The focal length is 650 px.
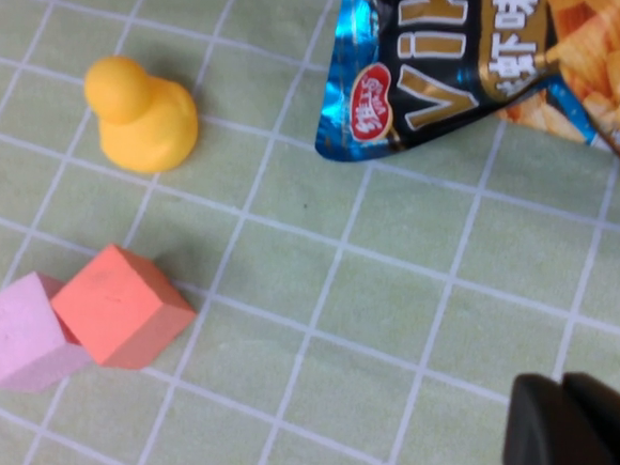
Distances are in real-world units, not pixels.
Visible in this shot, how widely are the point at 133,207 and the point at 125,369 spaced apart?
0.07 m

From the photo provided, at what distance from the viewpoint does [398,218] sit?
0.923 ft

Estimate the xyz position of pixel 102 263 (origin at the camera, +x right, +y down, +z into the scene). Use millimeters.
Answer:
(-82, 12, 256)

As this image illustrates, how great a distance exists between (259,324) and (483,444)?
0.10 metres

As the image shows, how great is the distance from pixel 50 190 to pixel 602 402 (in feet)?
0.91

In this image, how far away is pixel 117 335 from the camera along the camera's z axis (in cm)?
24.6

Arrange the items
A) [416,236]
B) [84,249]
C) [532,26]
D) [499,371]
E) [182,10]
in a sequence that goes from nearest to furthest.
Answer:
[532,26], [499,371], [416,236], [84,249], [182,10]

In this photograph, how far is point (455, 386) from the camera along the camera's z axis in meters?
0.26

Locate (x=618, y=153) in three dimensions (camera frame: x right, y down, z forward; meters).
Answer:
(0.116, -0.030, 0.248)

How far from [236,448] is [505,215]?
0.15 m

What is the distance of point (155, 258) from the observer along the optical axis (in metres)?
0.29

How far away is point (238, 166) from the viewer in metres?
0.30

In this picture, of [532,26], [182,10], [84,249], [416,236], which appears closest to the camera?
[532,26]

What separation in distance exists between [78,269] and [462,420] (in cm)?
18.1

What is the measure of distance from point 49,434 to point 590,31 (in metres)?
0.26

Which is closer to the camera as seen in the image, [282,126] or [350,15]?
[350,15]

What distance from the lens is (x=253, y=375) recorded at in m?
0.27

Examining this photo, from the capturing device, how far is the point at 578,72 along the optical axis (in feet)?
0.76

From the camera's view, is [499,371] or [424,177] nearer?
[499,371]

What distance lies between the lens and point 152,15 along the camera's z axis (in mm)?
336

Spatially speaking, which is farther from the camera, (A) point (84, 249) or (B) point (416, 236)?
(A) point (84, 249)

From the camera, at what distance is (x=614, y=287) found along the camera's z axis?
0.849ft

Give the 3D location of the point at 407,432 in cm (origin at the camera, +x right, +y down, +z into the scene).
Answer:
(3.8, 7.9, 25.4)
